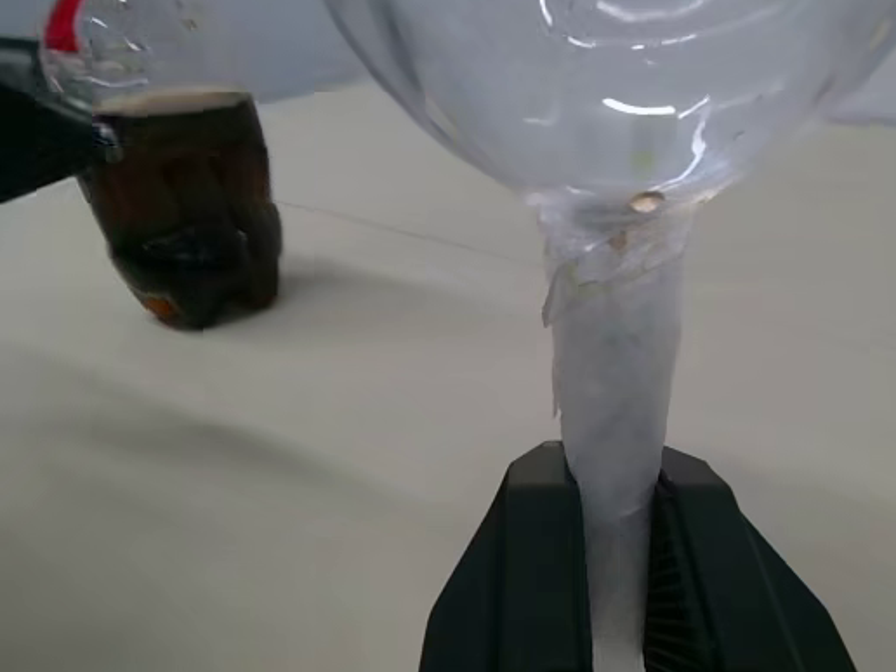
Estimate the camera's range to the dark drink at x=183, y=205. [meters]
Approximately 0.269 m
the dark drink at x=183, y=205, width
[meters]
Approximately 0.066 m
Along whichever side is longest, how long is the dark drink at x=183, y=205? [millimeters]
Approximately 94 mm
